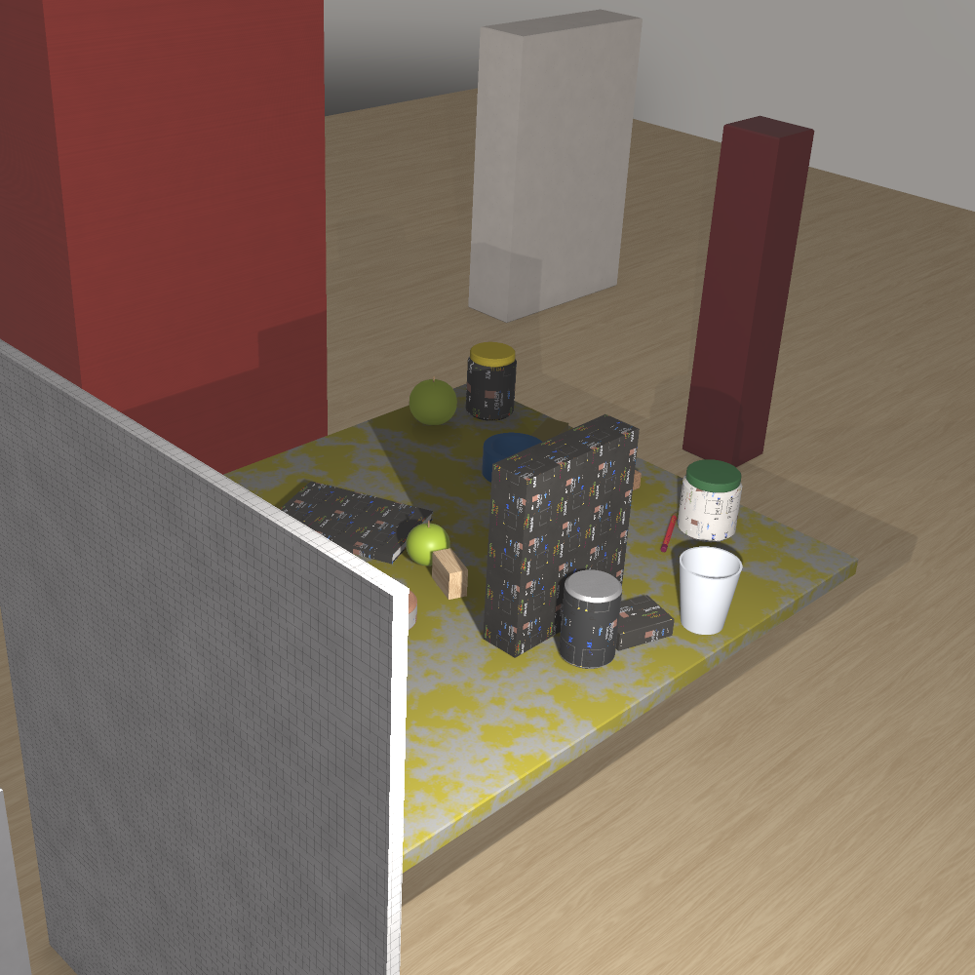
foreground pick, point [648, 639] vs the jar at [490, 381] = point [648, 639]
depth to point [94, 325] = 3.24 m
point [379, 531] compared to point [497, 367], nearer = point [379, 531]
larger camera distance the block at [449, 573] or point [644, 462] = point [644, 462]
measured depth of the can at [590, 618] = 1.77 m
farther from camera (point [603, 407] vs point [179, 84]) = point [603, 407]
